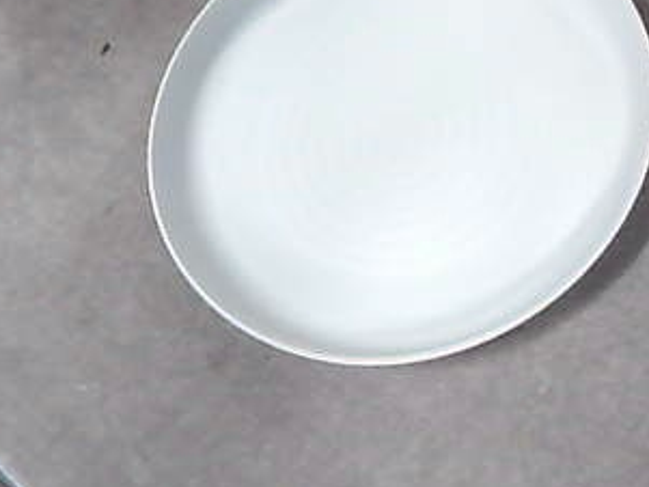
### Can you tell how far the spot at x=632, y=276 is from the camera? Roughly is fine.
32 cm.

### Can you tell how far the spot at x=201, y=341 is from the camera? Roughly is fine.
36 cm.

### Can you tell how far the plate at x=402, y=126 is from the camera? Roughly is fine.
36 cm.

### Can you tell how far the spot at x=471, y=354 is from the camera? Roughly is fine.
33 cm.

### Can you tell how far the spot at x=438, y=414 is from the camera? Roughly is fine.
32 cm.

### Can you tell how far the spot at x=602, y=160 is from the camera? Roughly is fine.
33 cm.

